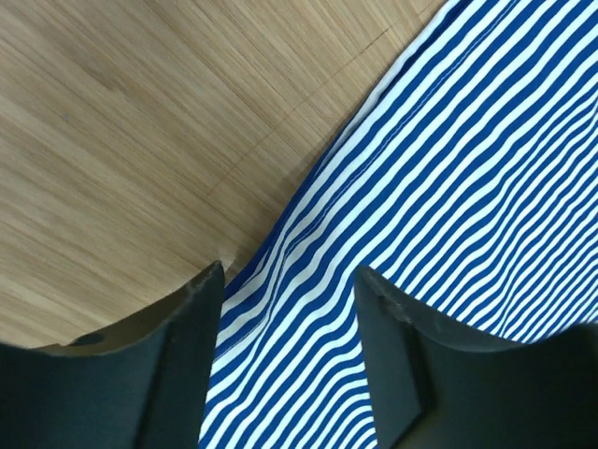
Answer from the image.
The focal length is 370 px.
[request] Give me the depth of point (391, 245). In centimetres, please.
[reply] 18.4
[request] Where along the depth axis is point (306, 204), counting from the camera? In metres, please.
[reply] 0.160
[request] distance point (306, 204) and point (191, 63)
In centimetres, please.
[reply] 7.1
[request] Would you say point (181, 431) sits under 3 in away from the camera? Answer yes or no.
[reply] no
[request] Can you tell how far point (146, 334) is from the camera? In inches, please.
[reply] 3.0
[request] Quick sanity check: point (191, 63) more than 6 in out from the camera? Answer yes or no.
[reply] no
